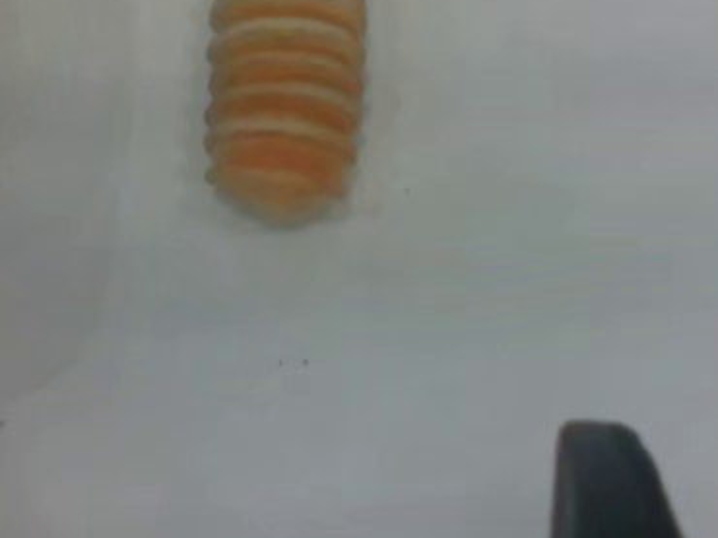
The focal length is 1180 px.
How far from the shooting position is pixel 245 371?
448mm

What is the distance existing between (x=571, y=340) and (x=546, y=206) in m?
0.057

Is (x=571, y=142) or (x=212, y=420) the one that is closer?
(x=212, y=420)

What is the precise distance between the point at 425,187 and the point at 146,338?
0.126m

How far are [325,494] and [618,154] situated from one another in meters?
0.180

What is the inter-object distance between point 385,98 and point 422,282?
85mm

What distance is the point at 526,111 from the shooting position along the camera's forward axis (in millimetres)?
489

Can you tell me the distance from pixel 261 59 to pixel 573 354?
16.3cm

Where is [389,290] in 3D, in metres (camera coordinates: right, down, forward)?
(0.012, 0.008, 0.460)

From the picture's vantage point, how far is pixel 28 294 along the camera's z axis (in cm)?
46.4

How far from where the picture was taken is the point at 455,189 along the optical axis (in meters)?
0.476

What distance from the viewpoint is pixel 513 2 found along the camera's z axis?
1.675 feet

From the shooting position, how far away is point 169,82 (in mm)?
501

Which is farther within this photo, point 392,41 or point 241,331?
point 392,41

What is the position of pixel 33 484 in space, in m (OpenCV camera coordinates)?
(-0.118, 0.078, 0.433)

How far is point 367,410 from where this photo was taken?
1.446ft

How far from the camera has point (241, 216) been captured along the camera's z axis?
0.475 m

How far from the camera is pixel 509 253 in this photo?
0.464m

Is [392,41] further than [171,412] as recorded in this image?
Yes

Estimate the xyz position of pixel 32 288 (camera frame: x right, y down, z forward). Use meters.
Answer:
(-0.129, 0.008, 0.465)

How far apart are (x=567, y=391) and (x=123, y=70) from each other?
230mm
